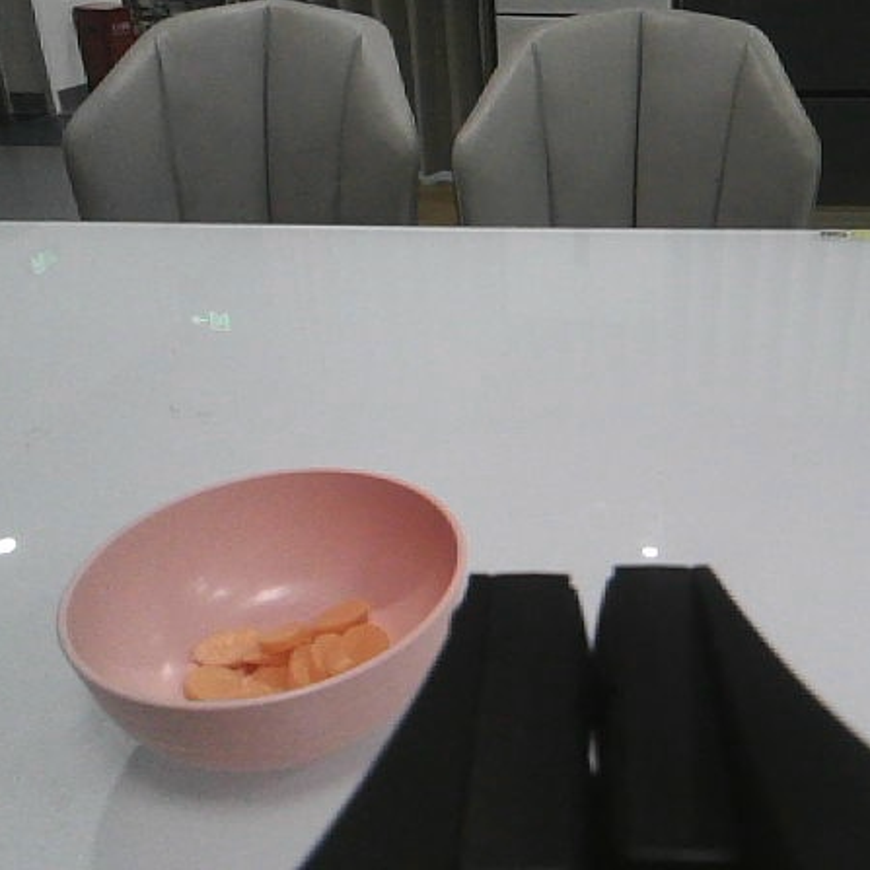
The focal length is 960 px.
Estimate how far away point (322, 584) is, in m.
0.397
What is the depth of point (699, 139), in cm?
128.8
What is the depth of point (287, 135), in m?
1.368
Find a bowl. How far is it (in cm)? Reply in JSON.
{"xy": [265, 549], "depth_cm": 38.8}
